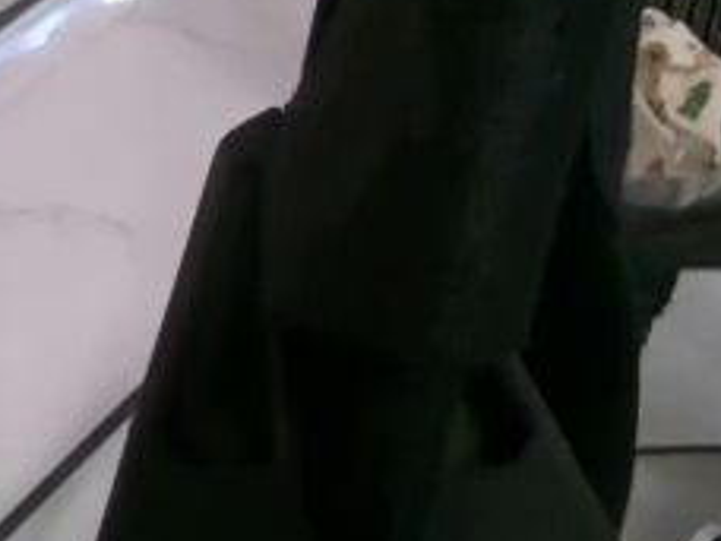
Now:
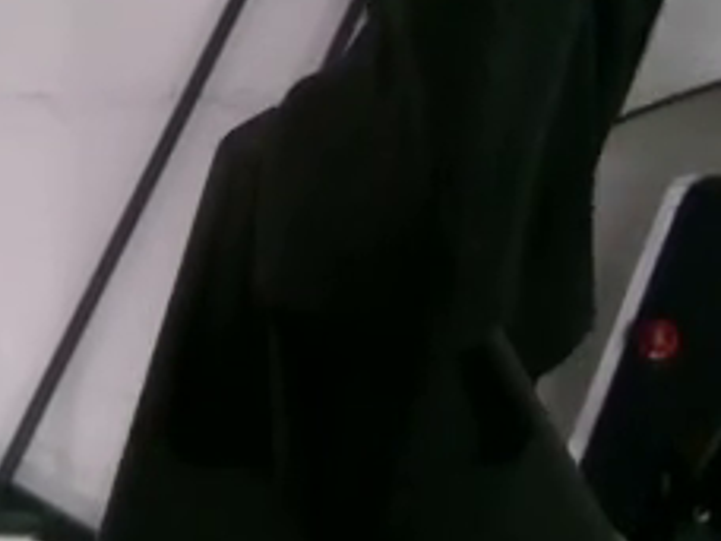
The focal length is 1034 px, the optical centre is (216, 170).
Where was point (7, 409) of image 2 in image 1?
out of view
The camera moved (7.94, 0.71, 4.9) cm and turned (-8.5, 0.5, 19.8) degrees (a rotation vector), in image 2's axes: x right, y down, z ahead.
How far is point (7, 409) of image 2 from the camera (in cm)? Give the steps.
In image 1: out of view, so can't triangulate
Depth by eye: about 117.3 cm
